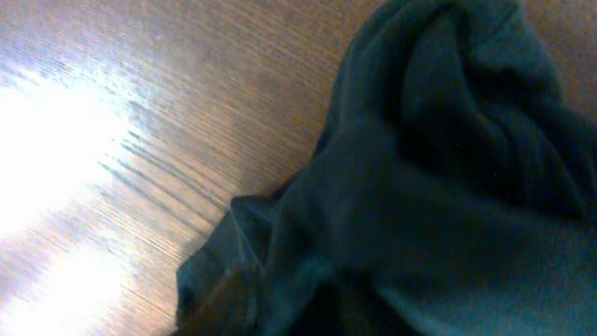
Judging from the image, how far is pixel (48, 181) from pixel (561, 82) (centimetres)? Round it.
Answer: 25 cm
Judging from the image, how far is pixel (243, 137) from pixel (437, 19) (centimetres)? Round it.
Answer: 9 cm
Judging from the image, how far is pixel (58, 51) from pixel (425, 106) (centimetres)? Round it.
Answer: 17 cm
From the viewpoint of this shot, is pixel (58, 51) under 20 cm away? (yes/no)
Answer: yes
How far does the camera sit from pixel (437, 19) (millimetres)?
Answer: 97 mm
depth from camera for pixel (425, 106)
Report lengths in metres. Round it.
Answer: 0.10 m
